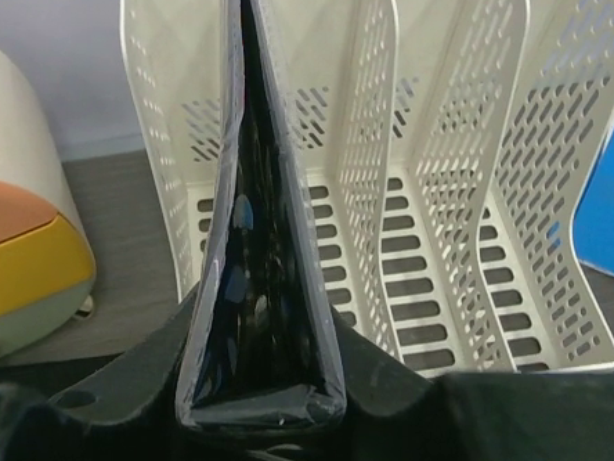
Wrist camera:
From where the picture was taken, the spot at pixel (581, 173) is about 42.8cm away.
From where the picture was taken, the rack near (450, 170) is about 48.8cm away.
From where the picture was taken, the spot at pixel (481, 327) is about 45.4cm away.
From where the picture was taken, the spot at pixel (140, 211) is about 55.9cm away.
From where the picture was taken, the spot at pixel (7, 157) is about 33.2cm away.
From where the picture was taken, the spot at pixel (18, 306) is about 39.8cm away.
